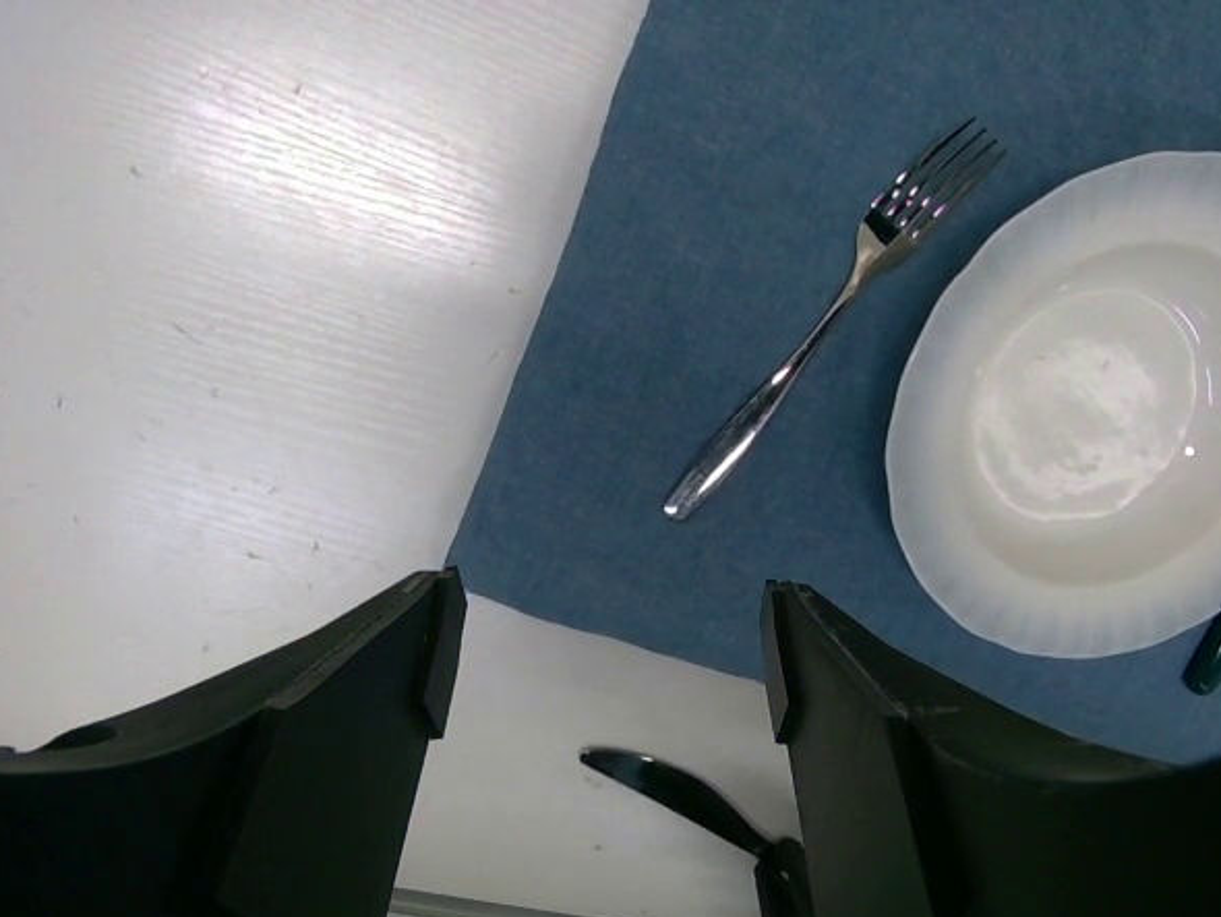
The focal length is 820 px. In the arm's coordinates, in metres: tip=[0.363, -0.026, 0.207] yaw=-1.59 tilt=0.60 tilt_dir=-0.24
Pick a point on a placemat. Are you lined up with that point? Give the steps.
Placemat: pixel (760, 123)
Spot straight below the gripper: (556, 409)
Offset right in the image ~ 0.077 m
Offset up in the image ~ 0.107 m
Image right, in the arm's axes = (cos(yaw), sin(yaw)) = (cos(-1.59), sin(-1.59)) = (-0.019, -1.000)
Image up, in the arm's axes = (-sin(yaw), cos(yaw)) = (1.000, -0.019)
Move = offset right * image right + offset up * image up = 0.077 * (-0.019, -1.000) + 0.107 * (1.000, -0.019) = (0.106, -0.079) m
New position = tip + move = (0.363, -0.026) + (0.106, -0.079) = (0.469, -0.105) m
Length of the move = sqrt(0.106**2 + (-0.079)**2) = 0.132 m
Lined up (within 0.02 m)? 0.132 >= 0.02, so no
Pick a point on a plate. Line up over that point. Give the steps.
Plate: pixel (1097, 429)
Spot straight below the gripper: (556, 409)
Offset right in the image ~ 0.236 m
Offset up in the image ~ -0.010 m
Image right, in the arm's axes = (cos(yaw), sin(yaw)) = (cos(-1.59), sin(-1.59)) = (-0.019, -1.000)
Image up, in the arm's axes = (-sin(yaw), cos(yaw)) = (1.000, -0.019)
Move = offset right * image right + offset up * image up = 0.236 * (-0.019, -1.000) + (-0.010) * (1.000, -0.019) = (-0.014, -0.236) m
New position = tip + move = (0.363, -0.026) + (-0.014, -0.236) = (0.349, -0.262) m
Length of the move = sqrt((-0.014)**2 + (-0.236)**2) = 0.236 m
Lined up before the move (within 0.02 m)? 0.236 >= 0.02, so no
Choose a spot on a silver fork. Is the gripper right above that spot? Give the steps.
Silver fork: pixel (959, 160)
Spot straight below the gripper: (556, 409)
Offset right in the image ~ 0.156 m
Offset up in the image ~ 0.097 m
Image right, in the arm's axes = (cos(yaw), sin(yaw)) = (cos(-1.59), sin(-1.59)) = (-0.019, -1.000)
Image up, in the arm's axes = (-sin(yaw), cos(yaw)) = (1.000, -0.019)
Move = offset right * image right + offset up * image up = 0.156 * (-0.019, -1.000) + 0.097 * (1.000, -0.019) = (0.094, -0.158) m
New position = tip + move = (0.363, -0.026) + (0.094, -0.158) = (0.457, -0.184) m
Length of the move = sqrt(0.094**2 + (-0.158)**2) = 0.184 m
Lined up (within 0.02 m)? 0.184 >= 0.02, so no
